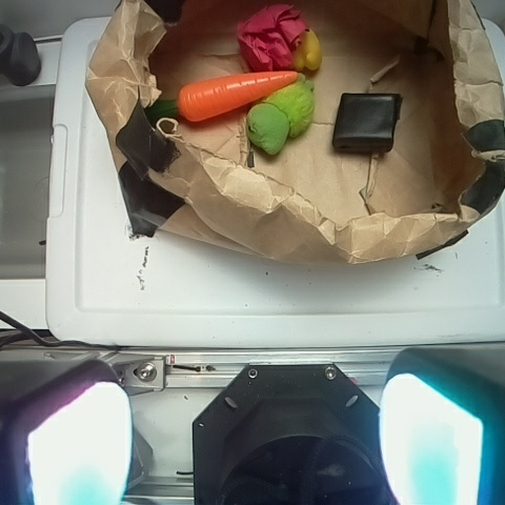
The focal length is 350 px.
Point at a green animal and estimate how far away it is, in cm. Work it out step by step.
Position in the image: (284, 115)
Edges: (250, 141), (313, 91)
Size in pixels = √((313 − 250)² + (141 − 91)²) = 80 px
Actual size ≈ 6.4 cm
Depth = focal length × actual size ÷ size in pixels = 350 × 6.4 ÷ 80 = 28.0 cm
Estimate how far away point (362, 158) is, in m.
0.281
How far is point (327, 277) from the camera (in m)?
0.282
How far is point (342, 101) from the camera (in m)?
0.269
